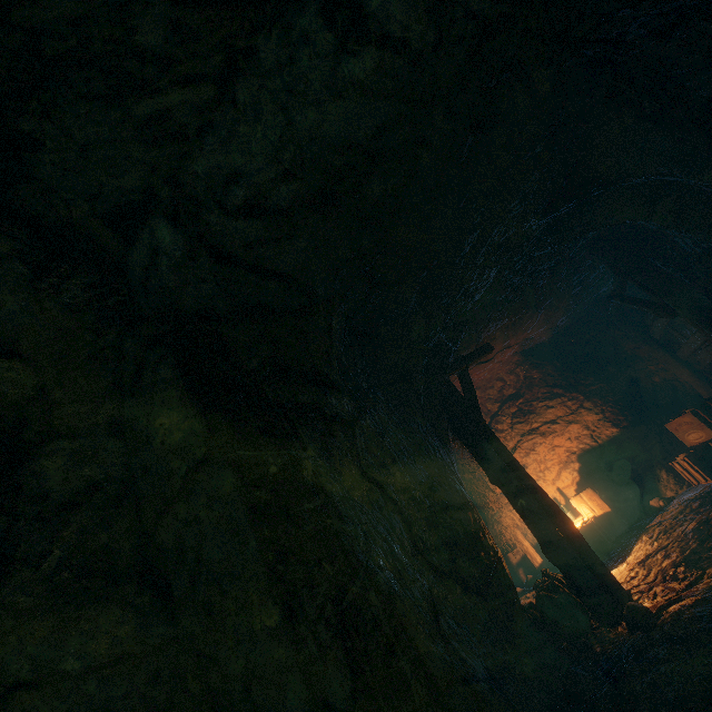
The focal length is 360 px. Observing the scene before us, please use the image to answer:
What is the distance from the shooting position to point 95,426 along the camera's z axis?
293cm

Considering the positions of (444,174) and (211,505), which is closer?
(211,505)

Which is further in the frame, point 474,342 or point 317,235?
point 474,342

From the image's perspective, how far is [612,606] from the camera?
15.1ft

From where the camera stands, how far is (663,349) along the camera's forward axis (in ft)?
28.2

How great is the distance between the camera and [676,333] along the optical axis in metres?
7.73

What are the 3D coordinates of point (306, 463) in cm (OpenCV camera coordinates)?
(-40, 87, 288)

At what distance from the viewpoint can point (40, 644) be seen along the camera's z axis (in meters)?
2.20

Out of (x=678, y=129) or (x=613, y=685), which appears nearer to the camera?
(x=613, y=685)

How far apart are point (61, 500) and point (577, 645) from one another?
5.89 metres

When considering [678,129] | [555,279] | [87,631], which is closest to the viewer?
[87,631]

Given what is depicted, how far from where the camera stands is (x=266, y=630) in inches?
78.9

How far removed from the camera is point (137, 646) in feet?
8.02

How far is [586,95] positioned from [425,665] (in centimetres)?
542

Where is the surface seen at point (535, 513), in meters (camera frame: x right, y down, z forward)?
(2.63, 2.31, 5.22)

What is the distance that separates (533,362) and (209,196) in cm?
926

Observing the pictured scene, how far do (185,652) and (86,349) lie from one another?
2324 mm

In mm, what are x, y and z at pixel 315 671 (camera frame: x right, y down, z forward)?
(-219, 1703, 1922)

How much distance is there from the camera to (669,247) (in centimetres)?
608

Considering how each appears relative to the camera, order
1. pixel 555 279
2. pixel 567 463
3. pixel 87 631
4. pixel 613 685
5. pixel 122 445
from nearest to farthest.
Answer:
1. pixel 87 631
2. pixel 122 445
3. pixel 613 685
4. pixel 555 279
5. pixel 567 463

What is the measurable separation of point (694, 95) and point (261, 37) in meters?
4.40

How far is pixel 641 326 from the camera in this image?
8.96 metres

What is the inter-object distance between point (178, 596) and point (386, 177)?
3.70 metres
